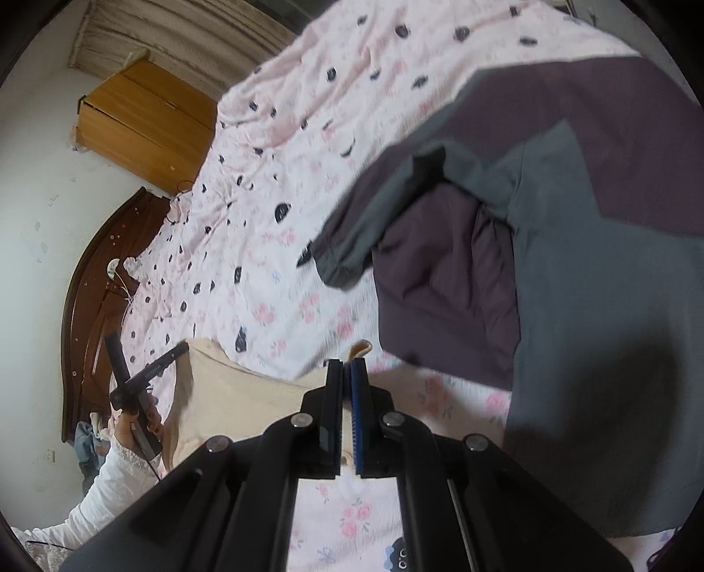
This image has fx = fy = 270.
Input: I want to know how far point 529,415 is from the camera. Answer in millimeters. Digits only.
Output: 94
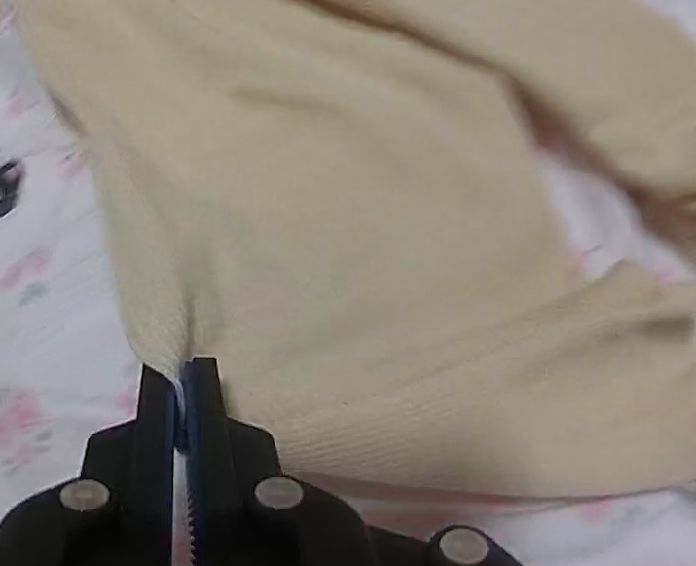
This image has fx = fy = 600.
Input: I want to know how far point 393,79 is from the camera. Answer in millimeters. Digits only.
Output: 204
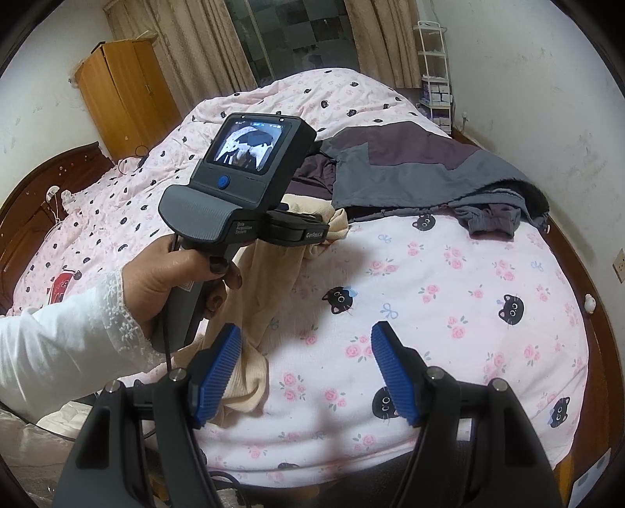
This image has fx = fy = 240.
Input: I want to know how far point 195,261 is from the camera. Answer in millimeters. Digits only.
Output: 140
